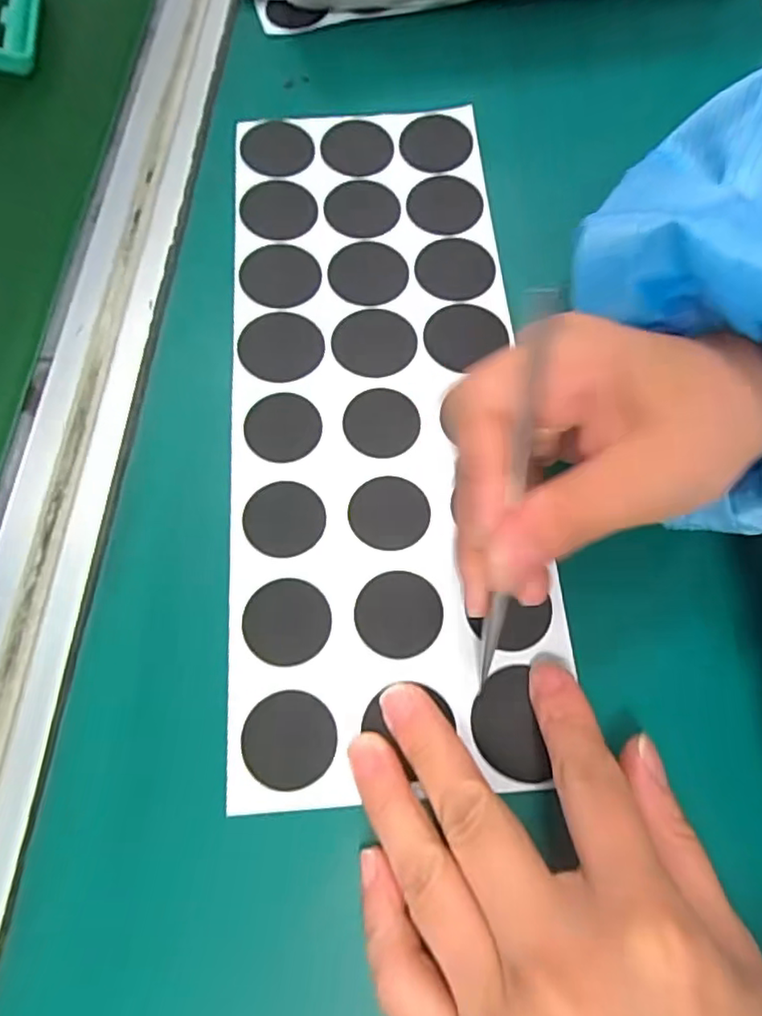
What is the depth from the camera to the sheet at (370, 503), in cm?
24.1
